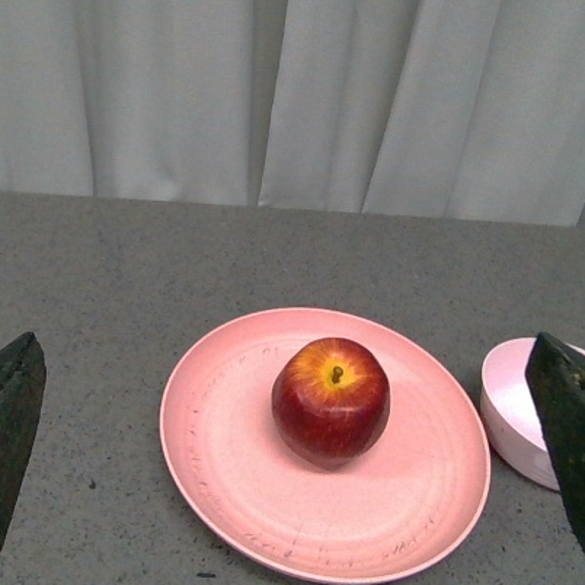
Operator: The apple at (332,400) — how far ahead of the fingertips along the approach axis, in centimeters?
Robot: Roughly 19.0 cm
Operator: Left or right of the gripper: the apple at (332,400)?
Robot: Right
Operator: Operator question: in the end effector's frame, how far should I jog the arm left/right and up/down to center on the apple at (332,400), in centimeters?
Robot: 5.8 cm right; 20.2 cm down
